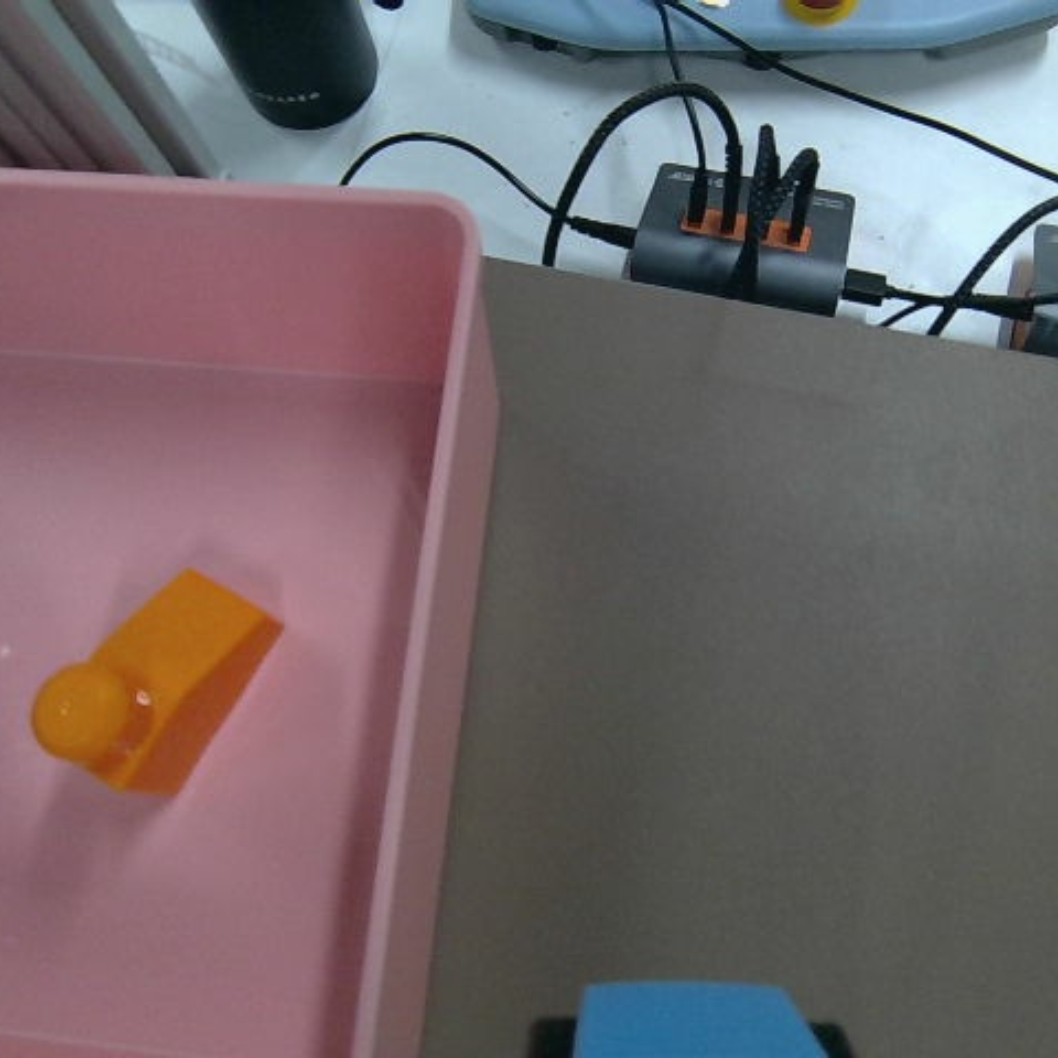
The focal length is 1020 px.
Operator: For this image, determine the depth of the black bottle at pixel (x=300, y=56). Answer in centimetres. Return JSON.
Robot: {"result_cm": 47.3}
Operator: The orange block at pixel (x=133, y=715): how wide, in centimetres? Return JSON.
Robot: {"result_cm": 4.1}
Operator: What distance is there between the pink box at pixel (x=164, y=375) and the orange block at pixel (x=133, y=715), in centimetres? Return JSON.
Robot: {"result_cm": 13.3}
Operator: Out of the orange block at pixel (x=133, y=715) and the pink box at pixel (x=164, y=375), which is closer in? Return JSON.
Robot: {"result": "orange block"}
